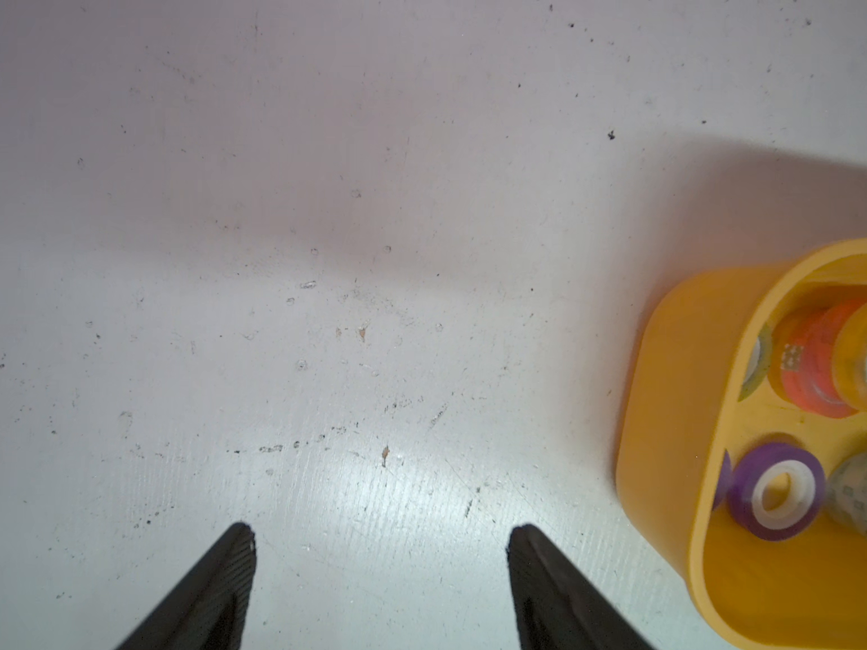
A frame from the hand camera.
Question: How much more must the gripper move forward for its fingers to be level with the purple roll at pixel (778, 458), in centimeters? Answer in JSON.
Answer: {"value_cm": 9.6}

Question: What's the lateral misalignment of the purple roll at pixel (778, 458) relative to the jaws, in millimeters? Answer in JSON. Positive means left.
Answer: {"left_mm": -225}

